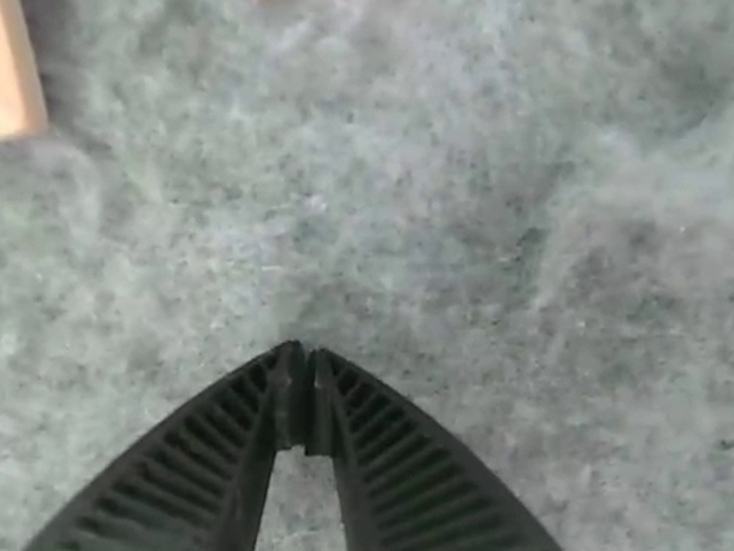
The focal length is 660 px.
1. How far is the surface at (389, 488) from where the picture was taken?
Estimated at 9.3 centimetres.
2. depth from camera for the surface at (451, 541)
Depth: 8.4 centimetres.
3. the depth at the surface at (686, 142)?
12.2 centimetres, roughly.
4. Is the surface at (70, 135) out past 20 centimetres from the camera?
No.
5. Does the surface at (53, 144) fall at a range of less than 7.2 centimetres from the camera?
No.
